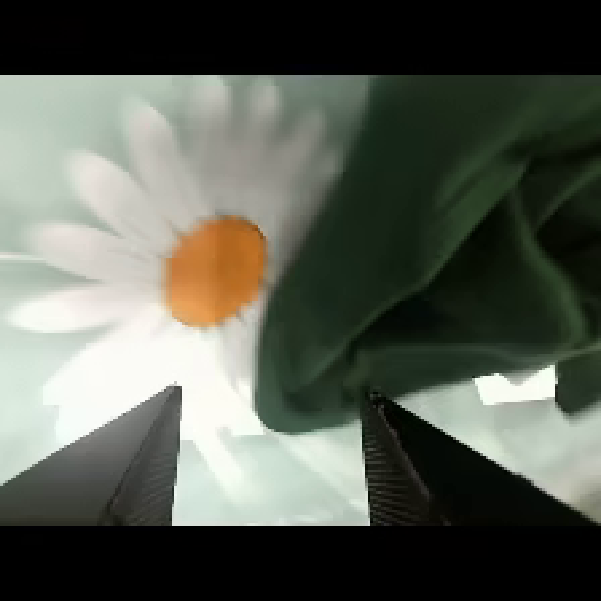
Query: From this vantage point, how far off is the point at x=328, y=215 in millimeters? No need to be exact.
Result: 225 mm
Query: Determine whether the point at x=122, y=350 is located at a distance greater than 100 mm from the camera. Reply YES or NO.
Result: YES
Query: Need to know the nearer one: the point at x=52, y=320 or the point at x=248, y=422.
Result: the point at x=52, y=320
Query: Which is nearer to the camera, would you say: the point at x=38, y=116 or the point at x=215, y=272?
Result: the point at x=38, y=116
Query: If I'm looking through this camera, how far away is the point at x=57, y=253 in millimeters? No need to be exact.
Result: 172 mm
